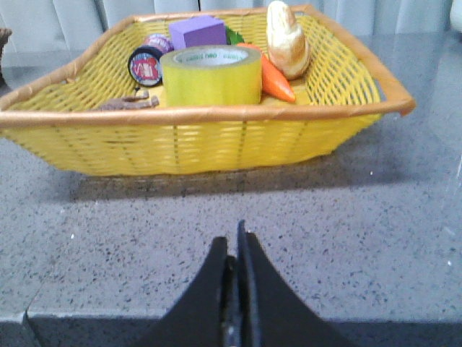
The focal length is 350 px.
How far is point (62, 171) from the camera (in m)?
0.309
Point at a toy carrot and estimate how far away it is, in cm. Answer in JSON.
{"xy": [275, 84], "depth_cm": 39.8}
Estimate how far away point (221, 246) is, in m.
0.103
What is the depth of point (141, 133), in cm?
23.7
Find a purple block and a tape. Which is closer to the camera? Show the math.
Purple block: pixel (199, 30), depth ~ 46.8 cm
Tape: pixel (219, 74), depth ~ 34.9 cm
Depths: 34.9 < 46.8
Answer: tape
